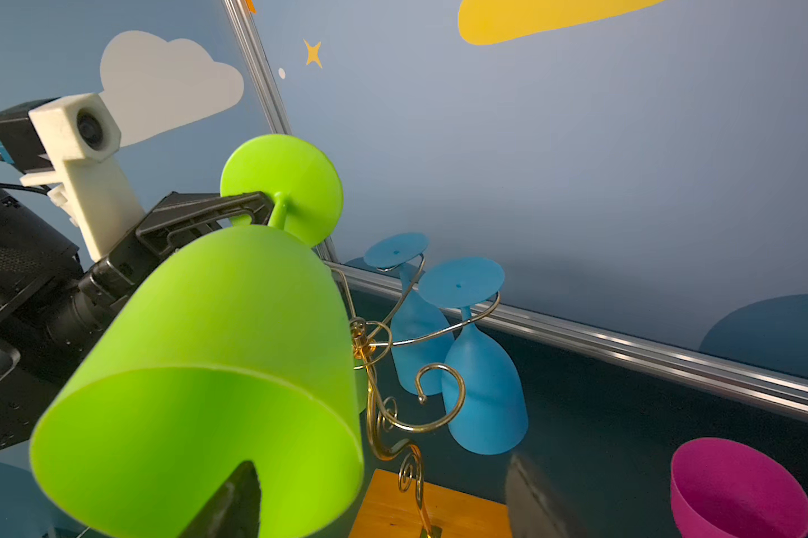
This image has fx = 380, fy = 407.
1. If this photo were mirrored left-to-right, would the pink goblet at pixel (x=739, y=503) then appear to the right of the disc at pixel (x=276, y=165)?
no
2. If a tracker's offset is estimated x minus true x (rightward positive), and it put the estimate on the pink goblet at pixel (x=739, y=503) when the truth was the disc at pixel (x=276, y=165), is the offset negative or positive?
positive
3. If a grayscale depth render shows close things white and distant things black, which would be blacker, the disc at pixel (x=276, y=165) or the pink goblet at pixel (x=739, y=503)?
the pink goblet
